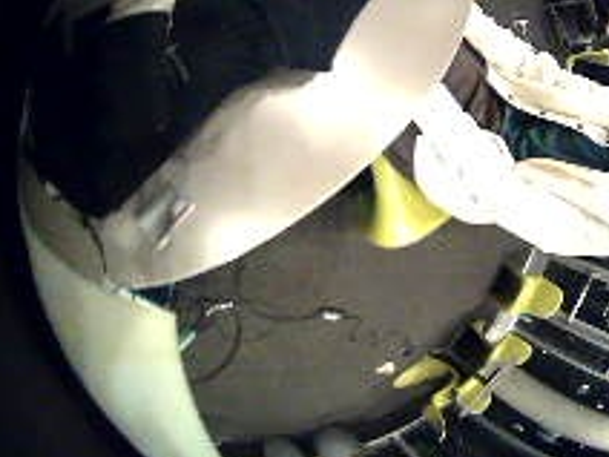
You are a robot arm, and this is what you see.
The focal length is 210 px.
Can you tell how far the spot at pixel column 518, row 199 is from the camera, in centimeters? 26.0 cm.
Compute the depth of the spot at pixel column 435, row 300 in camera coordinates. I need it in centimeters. 157.1 cm.
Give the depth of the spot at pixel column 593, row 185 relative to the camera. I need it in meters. 0.160 m.
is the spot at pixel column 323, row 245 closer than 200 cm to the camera Yes.
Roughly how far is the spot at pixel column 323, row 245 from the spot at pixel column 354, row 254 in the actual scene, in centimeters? 18.9 cm.
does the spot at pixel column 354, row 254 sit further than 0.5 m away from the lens Yes.
